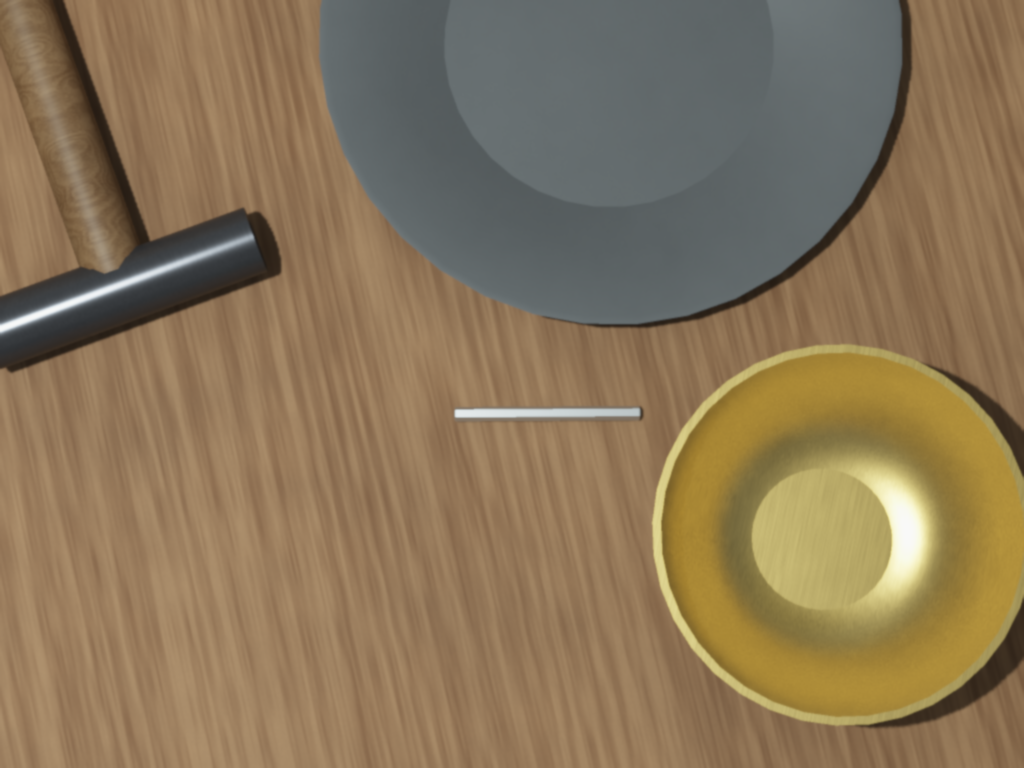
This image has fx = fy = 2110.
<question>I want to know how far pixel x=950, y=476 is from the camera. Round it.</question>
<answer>32 in</answer>
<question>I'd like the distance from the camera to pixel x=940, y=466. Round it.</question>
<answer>32 in</answer>
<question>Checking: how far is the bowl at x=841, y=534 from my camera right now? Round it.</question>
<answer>32 in</answer>
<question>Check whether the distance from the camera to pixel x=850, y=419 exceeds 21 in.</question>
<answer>yes</answer>
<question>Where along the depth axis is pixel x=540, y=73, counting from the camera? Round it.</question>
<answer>33 in</answer>
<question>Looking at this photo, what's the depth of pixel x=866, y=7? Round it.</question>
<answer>33 in</answer>
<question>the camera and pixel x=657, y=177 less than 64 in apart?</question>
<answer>yes</answer>
